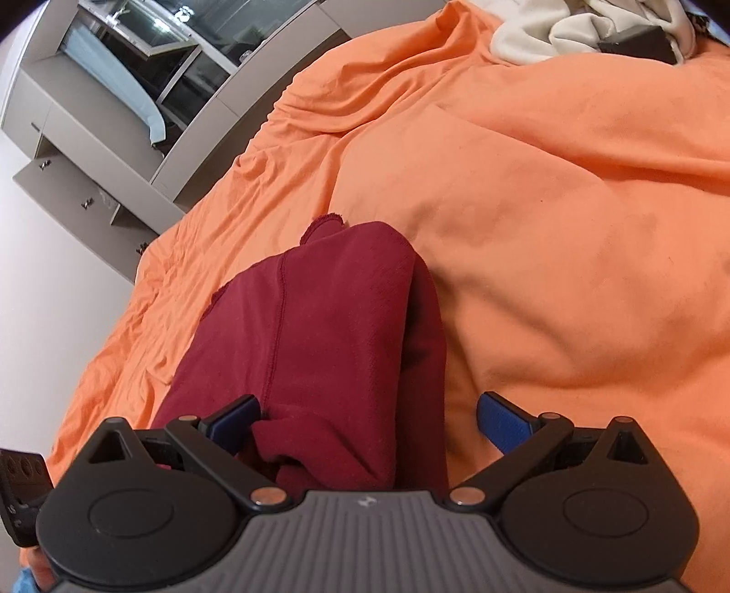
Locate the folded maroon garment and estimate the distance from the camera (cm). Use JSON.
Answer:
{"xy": [319, 346], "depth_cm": 13.2}

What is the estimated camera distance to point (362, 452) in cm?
9.4

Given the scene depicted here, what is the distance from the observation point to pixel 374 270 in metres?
0.138

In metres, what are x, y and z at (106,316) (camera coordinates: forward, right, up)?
(1.585, -1.585, 0.007)

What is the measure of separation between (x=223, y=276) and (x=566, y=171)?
0.539 metres

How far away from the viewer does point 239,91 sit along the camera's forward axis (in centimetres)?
126.7

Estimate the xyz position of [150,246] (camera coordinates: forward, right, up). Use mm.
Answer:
(1244, -971, 315)

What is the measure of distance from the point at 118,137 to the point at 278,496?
2.353m

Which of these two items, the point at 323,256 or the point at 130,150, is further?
the point at 130,150

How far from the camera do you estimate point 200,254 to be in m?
0.883

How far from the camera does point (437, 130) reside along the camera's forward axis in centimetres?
19.5

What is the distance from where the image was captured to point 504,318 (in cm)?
14.1

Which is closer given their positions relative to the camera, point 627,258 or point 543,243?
point 627,258

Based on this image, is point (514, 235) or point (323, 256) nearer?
point (514, 235)

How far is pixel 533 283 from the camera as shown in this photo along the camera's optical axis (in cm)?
13.1

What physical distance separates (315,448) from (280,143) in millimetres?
742

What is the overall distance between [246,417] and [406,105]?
420mm

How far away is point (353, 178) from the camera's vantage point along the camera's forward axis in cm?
29.2
